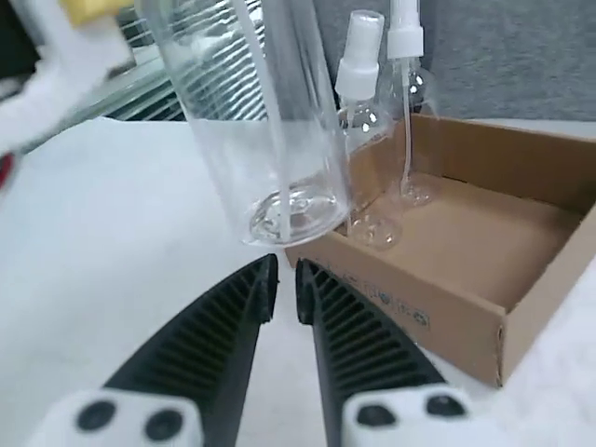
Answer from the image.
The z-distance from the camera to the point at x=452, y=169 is 13.8 inches.
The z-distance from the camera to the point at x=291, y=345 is 10.3 inches.
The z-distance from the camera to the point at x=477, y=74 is 14.7 inches.
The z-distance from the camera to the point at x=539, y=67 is 13.8 inches.
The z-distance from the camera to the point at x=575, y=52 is 13.1 inches.
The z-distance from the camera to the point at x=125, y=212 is 17.6 inches.
